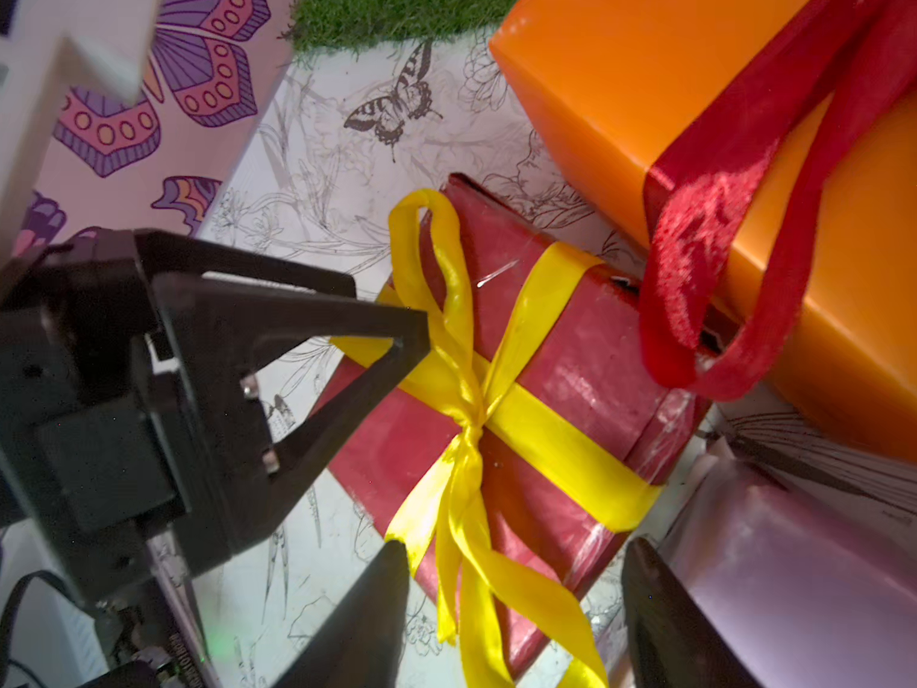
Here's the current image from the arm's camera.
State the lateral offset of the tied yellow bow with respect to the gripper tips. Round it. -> left 2 centimeters
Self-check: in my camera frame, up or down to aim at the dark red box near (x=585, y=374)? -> up
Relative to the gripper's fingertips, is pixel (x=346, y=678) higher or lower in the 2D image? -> lower
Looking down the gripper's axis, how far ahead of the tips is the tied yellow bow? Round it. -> ~6 centimeters
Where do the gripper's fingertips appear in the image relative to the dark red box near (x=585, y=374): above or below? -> below
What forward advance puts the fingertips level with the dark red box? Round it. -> ~6 centimeters
